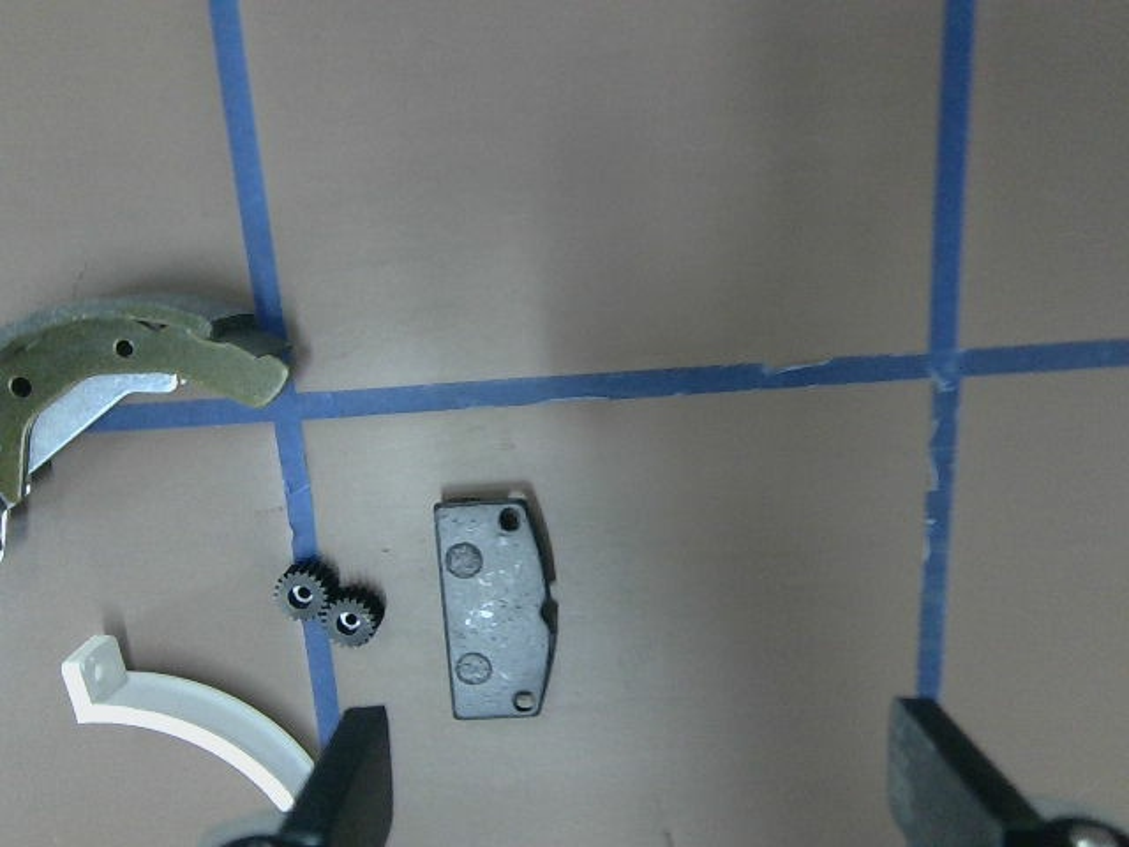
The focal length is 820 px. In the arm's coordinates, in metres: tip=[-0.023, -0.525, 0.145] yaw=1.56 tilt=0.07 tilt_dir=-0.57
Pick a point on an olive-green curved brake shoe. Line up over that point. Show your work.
Olive-green curved brake shoe: at (76, 357)
Going straight down, the gripper lands at: (620, 509)
Offset right in the image: about -0.189 m
Offset up in the image: about 0.063 m
Image right, in the arm's axes = (cos(yaw), sin(yaw)) = (cos(1.56), sin(1.56)) = (0.011, 1.000)
Image up, in the arm's axes = (-sin(yaw), cos(yaw)) = (-1.000, 0.011)
Move = offset right * image right + offset up * image up = -0.189 * (0.011, 1.000) + 0.063 * (-1.000, 0.011) = (-0.065, -0.188) m
New position = tip + move = (-0.023, -0.525) + (-0.065, -0.188) = (-0.088, -0.713) m
Length of the move = sqrt((-0.065)^2 + (-0.188)^2) = 0.199 m
Lined up before the move (within 0.02 m)? 0.199 >= 0.02, so no
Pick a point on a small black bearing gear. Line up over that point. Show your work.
Small black bearing gear: at (350, 618)
Going straight down, the gripper lands at: (620, 509)
Offset right in the image: about -0.106 m
Offset up in the image: about -0.042 m
Image right, in the arm's axes = (cos(yaw), sin(yaw)) = (cos(1.56), sin(1.56)) = (0.011, 1.000)
Image up, in the arm's axes = (-sin(yaw), cos(yaw)) = (-1.000, 0.011)
Move = offset right * image right + offset up * image up = -0.106 * (0.011, 1.000) + (-0.042) * (-1.000, 0.011) = (0.041, -0.106) m
New position = tip + move = (-0.023, -0.525) + (0.041, -0.106) = (0.018, -0.631) m
Length of the move = sqrt(0.041^2 + (-0.106)^2) = 0.114 m
Lined up before the move (within 0.02 m)? 0.114 >= 0.02, so no
